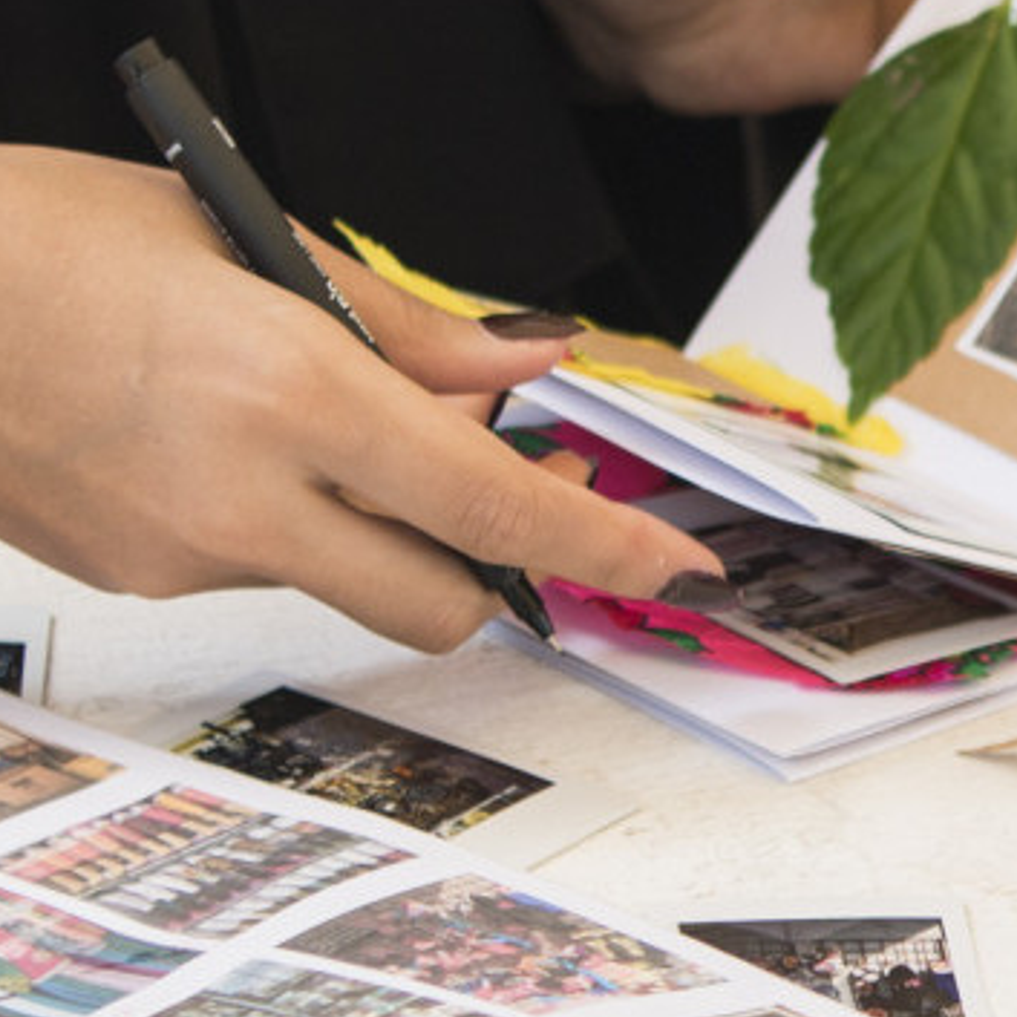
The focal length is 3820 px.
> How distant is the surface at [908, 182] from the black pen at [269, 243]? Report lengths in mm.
Approximately 147 mm.
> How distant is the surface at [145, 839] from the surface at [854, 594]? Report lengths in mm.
Approximately 127 mm.
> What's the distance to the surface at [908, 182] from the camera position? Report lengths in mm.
That's 641 mm.
